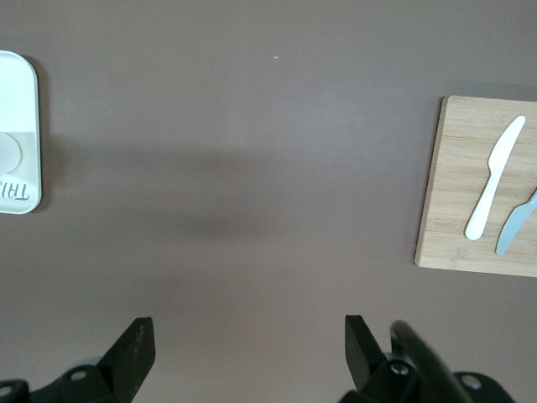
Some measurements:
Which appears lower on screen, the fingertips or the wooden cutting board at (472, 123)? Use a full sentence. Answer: In the frame, the fingertips appear lower than the wooden cutting board at (472, 123).
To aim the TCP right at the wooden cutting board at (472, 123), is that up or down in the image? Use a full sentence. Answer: The gripper, to aim squarely at the wooden cutting board, must move in the image up.
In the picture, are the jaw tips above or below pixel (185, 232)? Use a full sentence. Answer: The jaw tips appear below pixel (185, 232) in the picture.
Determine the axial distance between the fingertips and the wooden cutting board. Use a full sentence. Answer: Along the gripper's pointing direction, the wooden cutting board lies ahead of the fingertips by 10.9 inches.
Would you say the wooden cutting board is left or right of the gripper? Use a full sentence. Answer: To grasp the wooden cutting board, the jaws have to slide right.
